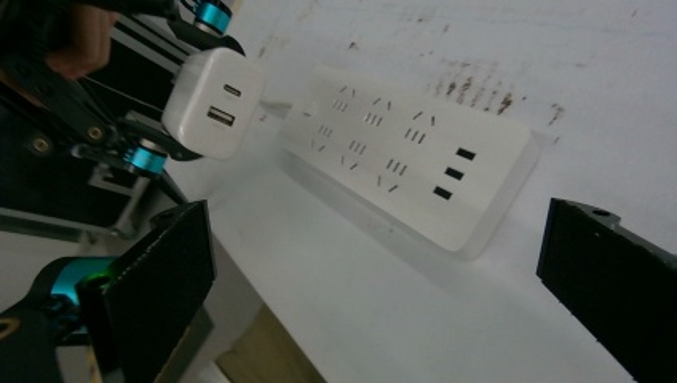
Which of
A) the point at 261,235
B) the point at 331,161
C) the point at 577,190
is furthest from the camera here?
the point at 261,235

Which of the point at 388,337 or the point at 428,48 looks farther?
the point at 428,48

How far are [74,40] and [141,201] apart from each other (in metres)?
2.42

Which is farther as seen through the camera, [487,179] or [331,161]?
[331,161]

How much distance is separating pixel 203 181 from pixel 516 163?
1.244 feet

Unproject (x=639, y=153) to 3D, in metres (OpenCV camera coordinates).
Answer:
(0.162, -0.020, 0.185)

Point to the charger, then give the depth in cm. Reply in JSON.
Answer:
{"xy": [213, 99], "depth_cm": 14.8}

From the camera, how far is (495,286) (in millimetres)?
207

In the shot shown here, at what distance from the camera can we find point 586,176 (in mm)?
196

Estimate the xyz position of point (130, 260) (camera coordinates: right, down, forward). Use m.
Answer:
(-0.039, 0.013, 0.064)

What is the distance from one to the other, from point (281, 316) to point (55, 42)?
0.25m

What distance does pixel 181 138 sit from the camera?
0.481 ft

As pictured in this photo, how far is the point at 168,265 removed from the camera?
7.5 cm

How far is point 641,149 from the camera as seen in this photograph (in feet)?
0.61

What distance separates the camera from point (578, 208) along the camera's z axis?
0.273 feet

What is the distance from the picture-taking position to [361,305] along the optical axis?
0.26 meters

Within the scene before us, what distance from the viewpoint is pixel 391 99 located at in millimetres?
265

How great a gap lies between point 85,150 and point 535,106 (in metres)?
0.26
